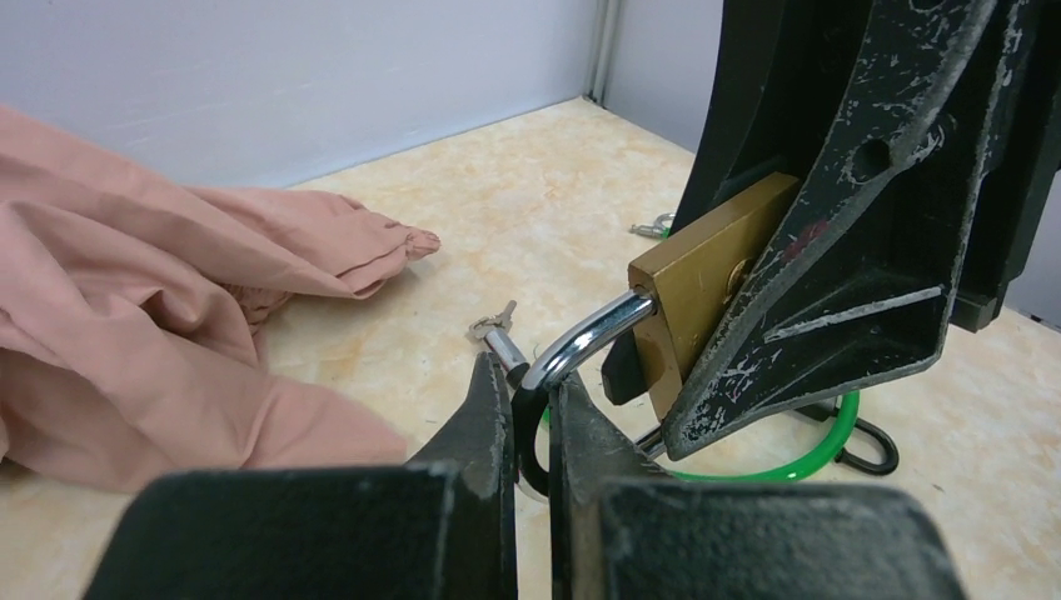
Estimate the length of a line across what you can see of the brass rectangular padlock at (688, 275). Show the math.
True size ≈ 2.3 cm
Endpoints: (647, 251), (728, 299)
Size in pixels = sqrt((728 - 647)^2 + (299 - 251)^2) = 94 px
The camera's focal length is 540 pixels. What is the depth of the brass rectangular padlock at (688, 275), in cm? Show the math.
Depth = focal length * true size / size in pixels = 540 * 2.3 / 94 = 13.2 cm
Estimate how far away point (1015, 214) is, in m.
0.116
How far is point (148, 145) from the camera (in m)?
0.483
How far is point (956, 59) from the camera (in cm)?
10.1
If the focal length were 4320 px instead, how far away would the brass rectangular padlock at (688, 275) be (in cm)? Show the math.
Depth = focal length * true size / size in pixels = 4320 * 2.3 / 94 = 105.7 cm
